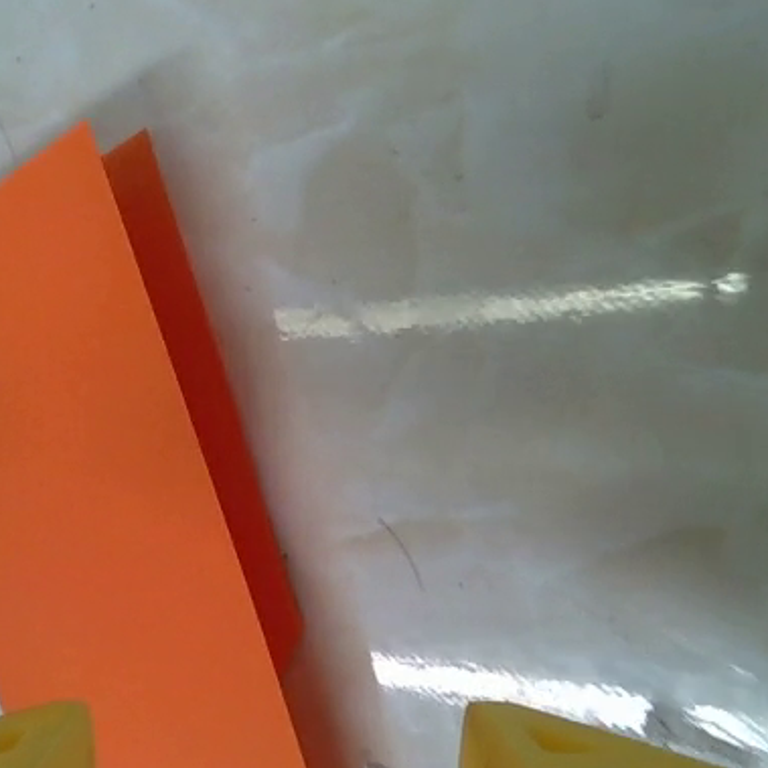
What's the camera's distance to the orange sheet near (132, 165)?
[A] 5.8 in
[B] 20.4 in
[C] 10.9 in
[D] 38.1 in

A

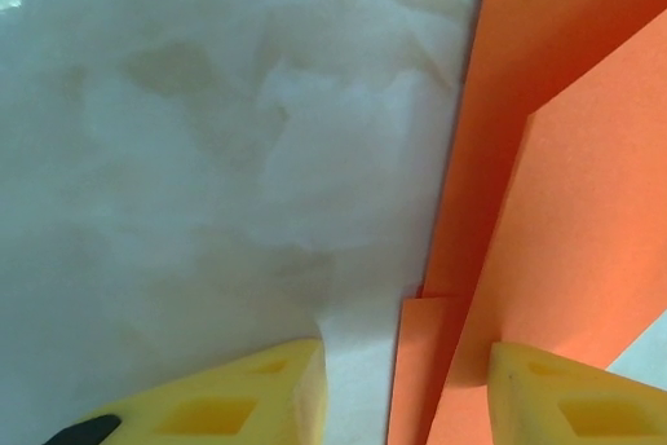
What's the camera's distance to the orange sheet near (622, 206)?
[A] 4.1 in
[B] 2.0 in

A

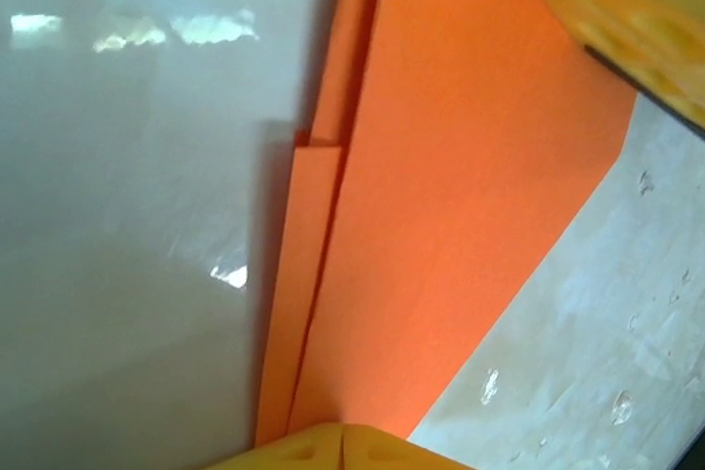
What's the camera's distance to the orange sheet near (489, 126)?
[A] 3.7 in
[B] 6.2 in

A

